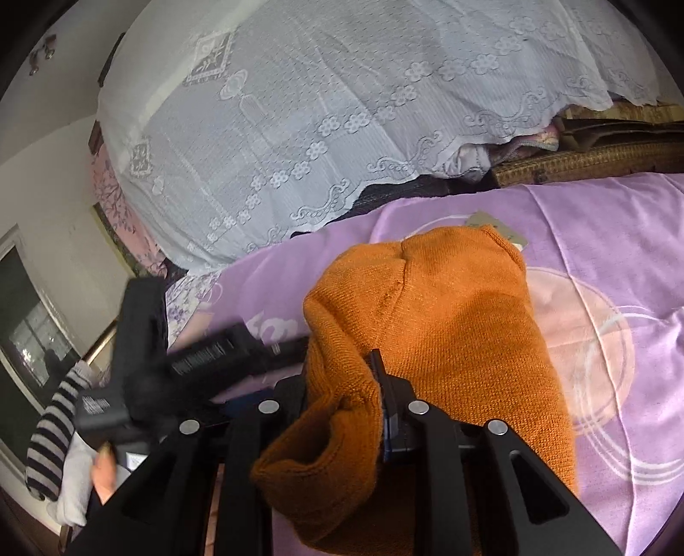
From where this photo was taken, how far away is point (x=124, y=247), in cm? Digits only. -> 119.4
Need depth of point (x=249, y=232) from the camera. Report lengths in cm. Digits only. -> 69.5
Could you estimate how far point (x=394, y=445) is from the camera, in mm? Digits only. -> 67
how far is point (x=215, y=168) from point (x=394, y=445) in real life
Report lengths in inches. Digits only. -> 28.8
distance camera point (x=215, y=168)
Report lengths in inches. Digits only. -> 23.0
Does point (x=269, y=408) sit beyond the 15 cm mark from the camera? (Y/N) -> N
